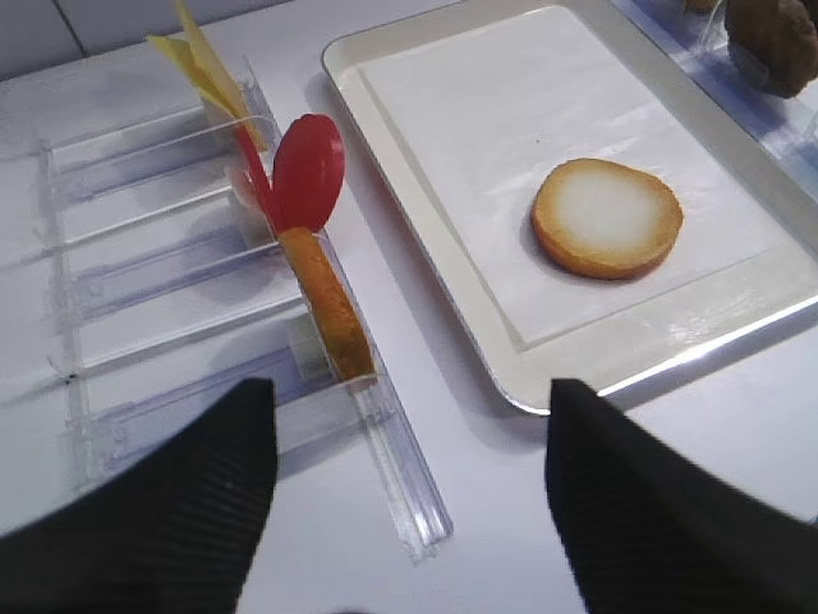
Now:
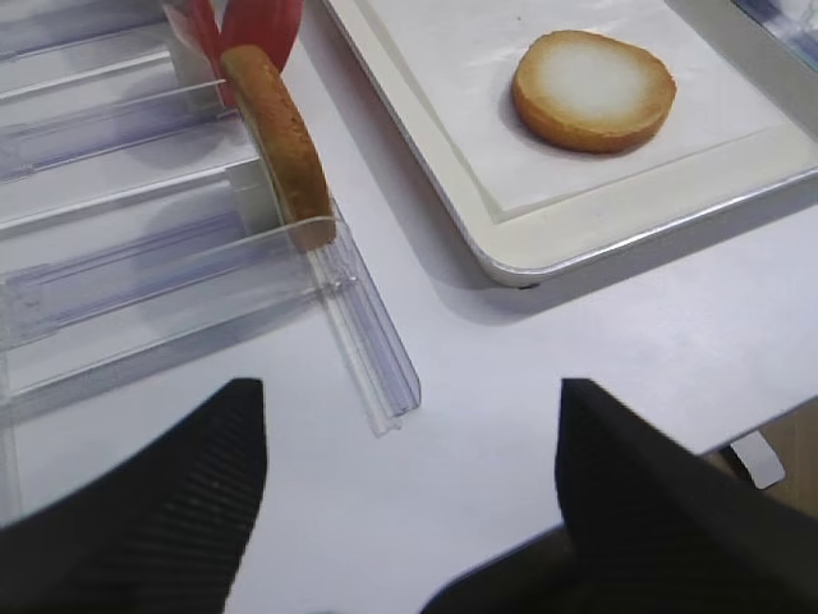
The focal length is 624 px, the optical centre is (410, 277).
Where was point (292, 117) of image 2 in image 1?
[340, 301]
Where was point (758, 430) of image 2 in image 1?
hidden
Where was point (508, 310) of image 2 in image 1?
[530, 439]
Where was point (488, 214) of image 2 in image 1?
[511, 343]
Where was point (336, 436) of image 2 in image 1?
[381, 566]
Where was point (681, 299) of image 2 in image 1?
[688, 427]
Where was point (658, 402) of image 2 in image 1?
hidden
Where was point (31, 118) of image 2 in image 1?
[110, 257]
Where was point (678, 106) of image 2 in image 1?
[684, 234]
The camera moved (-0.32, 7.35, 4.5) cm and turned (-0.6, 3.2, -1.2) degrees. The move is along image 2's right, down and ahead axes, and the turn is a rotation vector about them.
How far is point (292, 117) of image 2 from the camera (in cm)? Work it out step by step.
In image 1: (340, 301)
Lens distortion: small
Corrected for the turn = (340, 301) rotated by (0.6, -3.2, 1.2) degrees = (304, 293)
Disparity in y = 293 − 117 = 176 px
Pixels from centre = 293 − 277 = 16 px
Depth = (focal length × move down − pixels from centre × move ahead) ÷ disparity = (624 × 7.35 − 16 × 4.5) ÷ 176 = (4586.4 − 72) ÷ 176 = 4514.4 ÷ 176 = 25.6 cm
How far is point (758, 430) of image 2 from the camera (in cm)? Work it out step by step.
In image 1: hidden, so can't triangulate
Depth by eye ≈ 28.9 cm
